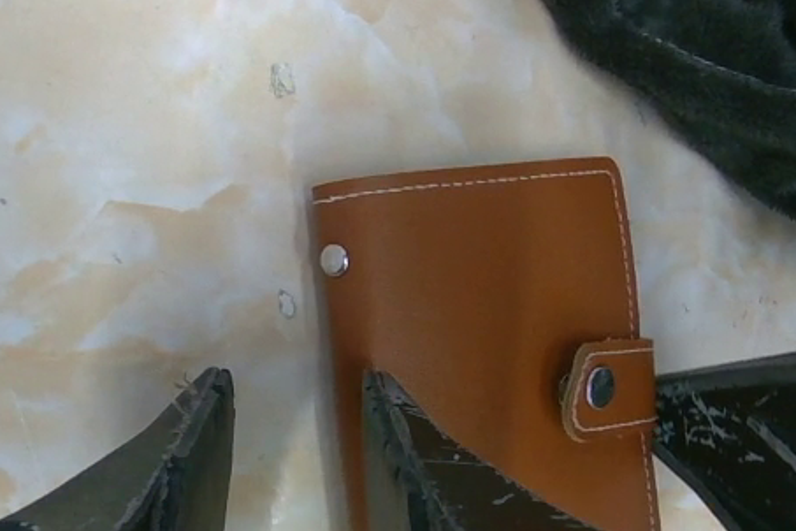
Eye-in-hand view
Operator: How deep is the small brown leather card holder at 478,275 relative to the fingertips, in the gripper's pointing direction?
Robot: Approx. 2.7 centimeters
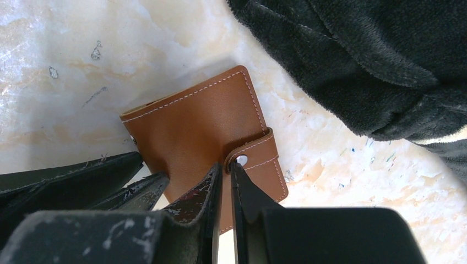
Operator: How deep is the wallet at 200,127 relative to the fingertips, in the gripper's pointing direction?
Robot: Approx. 1.6 centimeters
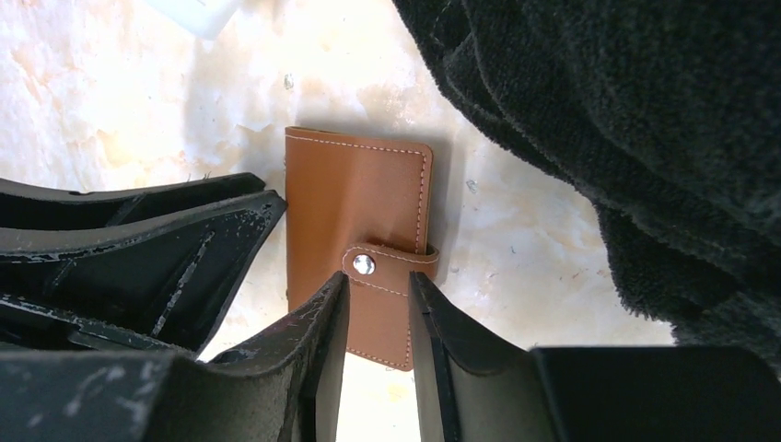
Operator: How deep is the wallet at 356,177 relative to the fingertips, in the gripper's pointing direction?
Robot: Approx. 4.7 centimeters
